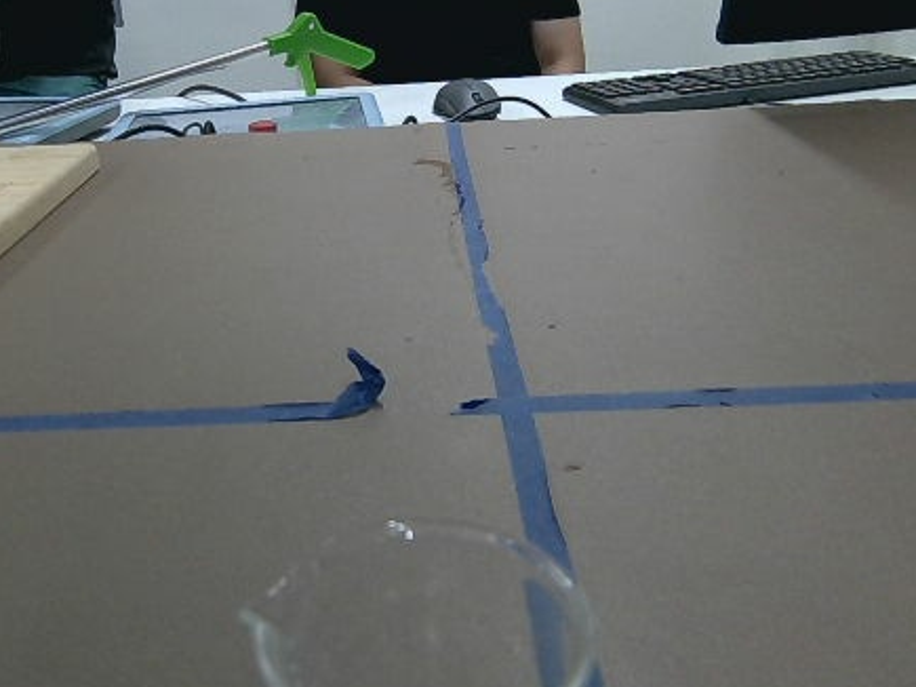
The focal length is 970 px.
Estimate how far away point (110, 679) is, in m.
0.218
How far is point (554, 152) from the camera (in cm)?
60.9
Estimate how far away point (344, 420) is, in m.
0.318
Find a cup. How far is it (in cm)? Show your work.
Position in the image: (441, 629)
Edges: (251, 627), (592, 627)
Size in the image = 592 − 251 = 341 px
True size ≈ 7.8 cm
Depth = focal length × true size ÷ size in the image = 970 × 7.8 ÷ 341 = 22.2 cm
